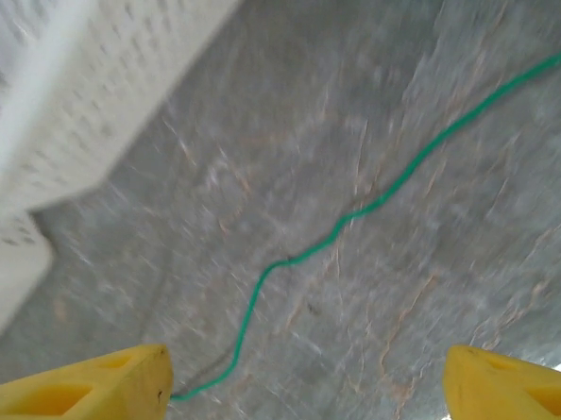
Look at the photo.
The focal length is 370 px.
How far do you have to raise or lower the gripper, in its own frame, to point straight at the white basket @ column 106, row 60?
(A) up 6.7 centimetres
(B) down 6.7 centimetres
(A)

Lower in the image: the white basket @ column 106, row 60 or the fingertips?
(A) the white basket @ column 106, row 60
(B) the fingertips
(B)

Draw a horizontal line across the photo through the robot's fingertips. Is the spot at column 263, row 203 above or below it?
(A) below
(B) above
(B)

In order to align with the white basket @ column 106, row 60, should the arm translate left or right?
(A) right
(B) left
(B)

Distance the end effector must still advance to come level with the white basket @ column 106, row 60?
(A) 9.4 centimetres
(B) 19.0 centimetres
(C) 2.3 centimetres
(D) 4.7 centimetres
(A)

